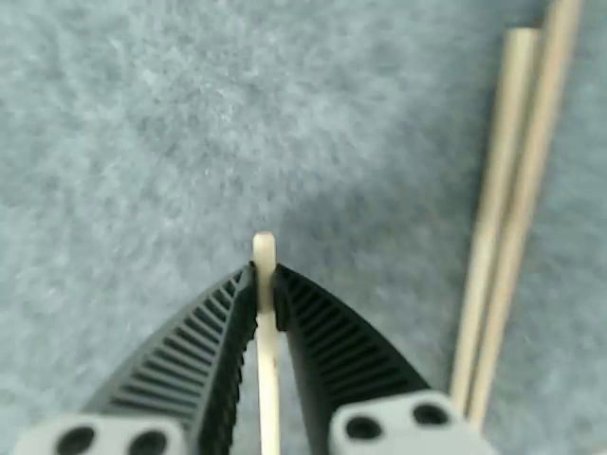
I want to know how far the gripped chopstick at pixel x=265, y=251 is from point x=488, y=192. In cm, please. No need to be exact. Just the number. 7
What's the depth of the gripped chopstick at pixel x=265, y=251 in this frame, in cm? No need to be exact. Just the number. 13
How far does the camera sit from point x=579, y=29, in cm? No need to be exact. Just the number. 12
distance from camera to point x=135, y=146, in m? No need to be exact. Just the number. 0.13
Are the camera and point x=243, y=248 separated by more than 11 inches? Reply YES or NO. NO
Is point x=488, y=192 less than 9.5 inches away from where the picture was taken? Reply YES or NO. YES
